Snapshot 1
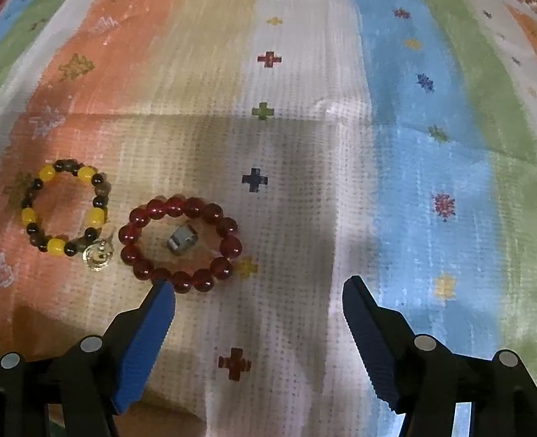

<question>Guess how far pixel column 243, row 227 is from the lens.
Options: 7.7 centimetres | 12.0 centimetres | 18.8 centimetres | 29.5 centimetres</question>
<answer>18.8 centimetres</answer>
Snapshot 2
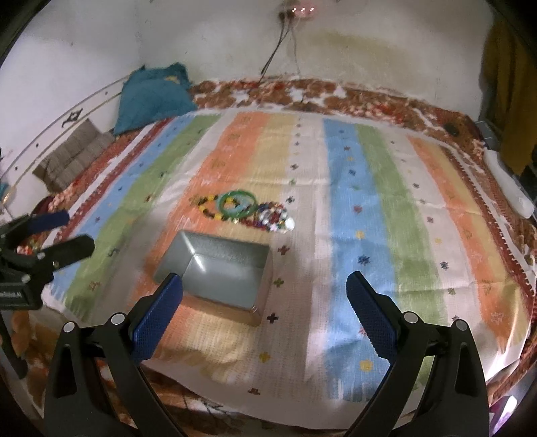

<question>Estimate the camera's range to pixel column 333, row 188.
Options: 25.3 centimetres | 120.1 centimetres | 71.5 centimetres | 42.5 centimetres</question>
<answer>42.5 centimetres</answer>
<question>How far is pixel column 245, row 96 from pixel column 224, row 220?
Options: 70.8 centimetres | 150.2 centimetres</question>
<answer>70.8 centimetres</answer>
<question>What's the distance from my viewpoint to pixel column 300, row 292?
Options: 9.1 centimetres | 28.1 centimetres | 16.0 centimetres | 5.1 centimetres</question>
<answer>28.1 centimetres</answer>
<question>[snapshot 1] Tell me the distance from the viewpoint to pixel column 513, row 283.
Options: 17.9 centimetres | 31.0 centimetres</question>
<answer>17.9 centimetres</answer>
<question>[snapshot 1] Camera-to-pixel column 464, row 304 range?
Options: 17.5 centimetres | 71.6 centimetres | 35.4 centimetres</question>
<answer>17.5 centimetres</answer>
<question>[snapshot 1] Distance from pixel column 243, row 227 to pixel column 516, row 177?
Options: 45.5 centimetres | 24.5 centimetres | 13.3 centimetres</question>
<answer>24.5 centimetres</answer>
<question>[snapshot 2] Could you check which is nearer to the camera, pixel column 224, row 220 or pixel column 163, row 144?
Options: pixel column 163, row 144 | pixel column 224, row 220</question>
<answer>pixel column 224, row 220</answer>
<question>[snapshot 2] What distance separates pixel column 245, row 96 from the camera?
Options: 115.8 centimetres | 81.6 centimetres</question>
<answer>81.6 centimetres</answer>
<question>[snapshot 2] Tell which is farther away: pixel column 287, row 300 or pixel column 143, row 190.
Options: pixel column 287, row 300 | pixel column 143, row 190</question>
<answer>pixel column 143, row 190</answer>
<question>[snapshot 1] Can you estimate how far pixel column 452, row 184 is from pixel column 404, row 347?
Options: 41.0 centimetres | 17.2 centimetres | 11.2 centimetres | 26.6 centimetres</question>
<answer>17.2 centimetres</answer>
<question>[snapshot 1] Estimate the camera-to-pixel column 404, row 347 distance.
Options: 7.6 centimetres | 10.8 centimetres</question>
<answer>7.6 centimetres</answer>
